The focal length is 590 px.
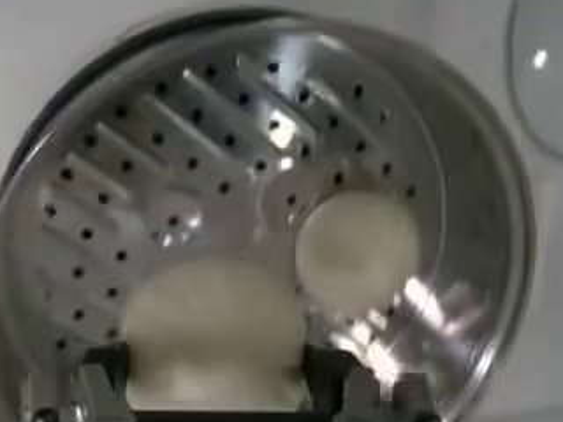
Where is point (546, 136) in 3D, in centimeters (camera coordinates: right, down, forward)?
(24.1, -6.9, 58.4)

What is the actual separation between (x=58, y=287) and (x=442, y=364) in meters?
0.242

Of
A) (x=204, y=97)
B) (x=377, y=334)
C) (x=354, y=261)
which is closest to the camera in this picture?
(x=204, y=97)

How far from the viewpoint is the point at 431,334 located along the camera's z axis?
40.2 centimetres

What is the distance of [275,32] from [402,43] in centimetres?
5.6

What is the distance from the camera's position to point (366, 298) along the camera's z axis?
0.358 m

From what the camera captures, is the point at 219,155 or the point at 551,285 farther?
the point at 551,285

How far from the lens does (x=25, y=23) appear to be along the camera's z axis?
40.0 centimetres

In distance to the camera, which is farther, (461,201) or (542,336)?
(542,336)

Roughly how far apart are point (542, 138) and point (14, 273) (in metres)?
0.485

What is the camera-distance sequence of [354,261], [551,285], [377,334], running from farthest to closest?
[551,285] > [377,334] > [354,261]

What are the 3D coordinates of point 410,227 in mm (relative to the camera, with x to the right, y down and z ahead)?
(74, 10, 360)

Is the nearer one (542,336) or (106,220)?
(106,220)

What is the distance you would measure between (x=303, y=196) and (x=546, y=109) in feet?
1.055

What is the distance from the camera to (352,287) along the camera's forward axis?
0.356 m

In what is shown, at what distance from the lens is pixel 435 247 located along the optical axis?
0.402 metres

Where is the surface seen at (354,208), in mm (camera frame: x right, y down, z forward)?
(41, -1, 354)

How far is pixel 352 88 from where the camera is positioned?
34.3cm

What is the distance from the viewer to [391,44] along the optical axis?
26.6 cm

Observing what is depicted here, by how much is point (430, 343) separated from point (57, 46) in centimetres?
33.5

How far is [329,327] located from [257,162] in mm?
130

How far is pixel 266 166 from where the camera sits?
344 mm

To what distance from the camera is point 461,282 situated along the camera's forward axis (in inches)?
15.32
